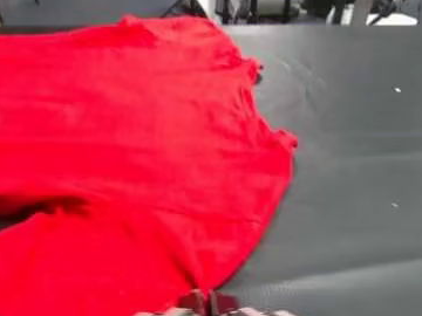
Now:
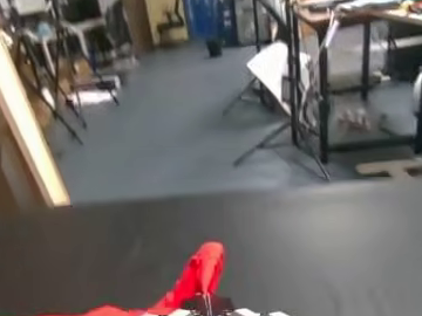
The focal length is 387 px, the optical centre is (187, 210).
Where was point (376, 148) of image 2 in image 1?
hidden
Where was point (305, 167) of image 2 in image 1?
hidden
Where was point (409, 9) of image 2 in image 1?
out of view
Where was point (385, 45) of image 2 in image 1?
out of view
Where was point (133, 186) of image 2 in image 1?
hidden
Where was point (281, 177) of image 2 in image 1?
hidden
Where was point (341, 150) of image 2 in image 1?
hidden
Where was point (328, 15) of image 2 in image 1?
out of view
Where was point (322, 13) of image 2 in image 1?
out of view
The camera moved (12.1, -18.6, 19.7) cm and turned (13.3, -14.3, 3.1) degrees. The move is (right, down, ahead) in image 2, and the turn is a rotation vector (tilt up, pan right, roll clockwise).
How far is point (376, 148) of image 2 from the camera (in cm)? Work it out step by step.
In image 1: hidden, so can't triangulate
Estimated depth: about 216.3 cm
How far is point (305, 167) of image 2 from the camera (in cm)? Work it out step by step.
In image 1: hidden, so can't triangulate
Estimated depth: about 214.0 cm
